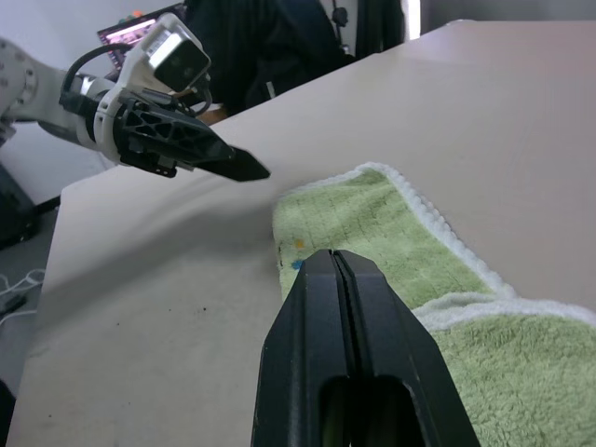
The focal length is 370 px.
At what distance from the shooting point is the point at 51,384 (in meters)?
0.24

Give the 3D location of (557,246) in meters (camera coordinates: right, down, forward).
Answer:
(0.160, 0.014, 0.220)

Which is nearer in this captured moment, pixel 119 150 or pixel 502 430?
pixel 502 430

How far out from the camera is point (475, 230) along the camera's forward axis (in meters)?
0.25

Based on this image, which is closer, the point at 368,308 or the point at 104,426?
the point at 368,308

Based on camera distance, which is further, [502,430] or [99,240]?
[99,240]

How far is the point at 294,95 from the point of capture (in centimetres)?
61.5

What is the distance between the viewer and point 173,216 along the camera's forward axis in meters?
0.38

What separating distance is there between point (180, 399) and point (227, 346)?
39 mm

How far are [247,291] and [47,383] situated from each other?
14.8 cm

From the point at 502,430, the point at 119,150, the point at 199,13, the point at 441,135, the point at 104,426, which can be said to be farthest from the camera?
the point at 199,13

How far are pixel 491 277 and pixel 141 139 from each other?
9.79 inches

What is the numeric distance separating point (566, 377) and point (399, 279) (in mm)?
95

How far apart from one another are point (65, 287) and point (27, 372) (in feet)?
0.29

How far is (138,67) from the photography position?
0.29m

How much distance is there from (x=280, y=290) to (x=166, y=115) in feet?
0.48

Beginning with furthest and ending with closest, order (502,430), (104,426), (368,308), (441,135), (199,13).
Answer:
(199,13)
(441,135)
(104,426)
(502,430)
(368,308)

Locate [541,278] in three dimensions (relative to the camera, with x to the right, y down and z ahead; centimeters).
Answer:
(13.9, 3.1, 20.4)

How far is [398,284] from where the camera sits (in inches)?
8.74

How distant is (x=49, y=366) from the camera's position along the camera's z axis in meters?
0.26

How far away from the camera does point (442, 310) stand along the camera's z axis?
0.19 metres

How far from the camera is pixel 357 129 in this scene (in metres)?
0.43

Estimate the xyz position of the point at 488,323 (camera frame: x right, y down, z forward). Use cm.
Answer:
(9.2, 4.7, 17.2)
